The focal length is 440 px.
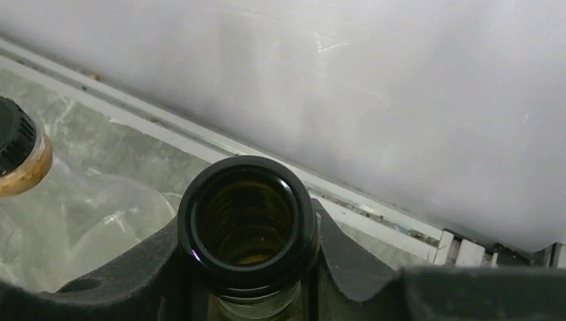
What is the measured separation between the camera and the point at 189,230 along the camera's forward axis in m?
0.10

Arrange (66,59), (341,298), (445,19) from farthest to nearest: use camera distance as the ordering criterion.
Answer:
(66,59) → (445,19) → (341,298)

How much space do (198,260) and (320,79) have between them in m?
0.26

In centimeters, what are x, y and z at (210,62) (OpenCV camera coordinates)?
(-6.5, -8.8, 39.1)

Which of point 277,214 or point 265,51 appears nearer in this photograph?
point 277,214

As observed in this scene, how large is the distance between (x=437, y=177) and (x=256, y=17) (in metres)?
0.20

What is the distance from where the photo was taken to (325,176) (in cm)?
45.6

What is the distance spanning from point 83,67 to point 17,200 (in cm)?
38.9

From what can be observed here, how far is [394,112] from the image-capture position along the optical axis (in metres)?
0.34

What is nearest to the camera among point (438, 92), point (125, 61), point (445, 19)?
point (445, 19)

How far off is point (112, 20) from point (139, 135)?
0.365 ft

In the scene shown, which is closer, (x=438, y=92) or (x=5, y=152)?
(x=5, y=152)

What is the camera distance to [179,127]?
1.459 ft

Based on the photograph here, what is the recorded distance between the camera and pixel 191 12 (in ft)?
1.13

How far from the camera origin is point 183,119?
17.81 inches

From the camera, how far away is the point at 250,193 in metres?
0.12

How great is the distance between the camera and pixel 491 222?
40.4 centimetres

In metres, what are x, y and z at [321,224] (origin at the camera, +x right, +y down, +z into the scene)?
(0.010, 0.017, 0.114)

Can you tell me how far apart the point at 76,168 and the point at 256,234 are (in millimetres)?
330

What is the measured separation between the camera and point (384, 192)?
0.44m

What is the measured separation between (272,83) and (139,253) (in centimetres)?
29.4

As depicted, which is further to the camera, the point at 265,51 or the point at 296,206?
the point at 265,51

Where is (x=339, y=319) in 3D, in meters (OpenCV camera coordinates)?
(0.009, 0.025, 0.069)
